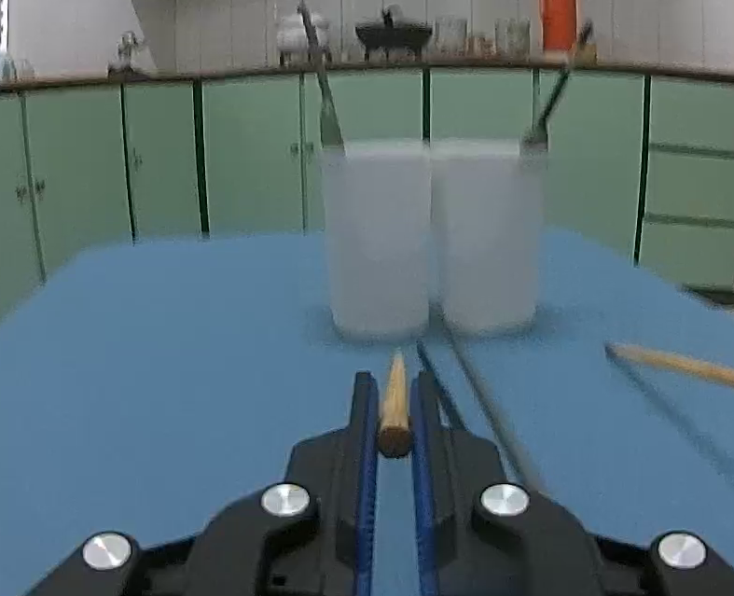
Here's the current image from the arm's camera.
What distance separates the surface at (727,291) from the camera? Roughly 66.5 inches.
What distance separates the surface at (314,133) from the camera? Roughly 80.2 inches.
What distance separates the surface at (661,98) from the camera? Roughly 61.9 inches.
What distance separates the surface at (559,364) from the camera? Roughly 13.2 inches.
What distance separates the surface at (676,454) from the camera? Roughly 9.4 inches.
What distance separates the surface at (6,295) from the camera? Roughly 55.1 inches.
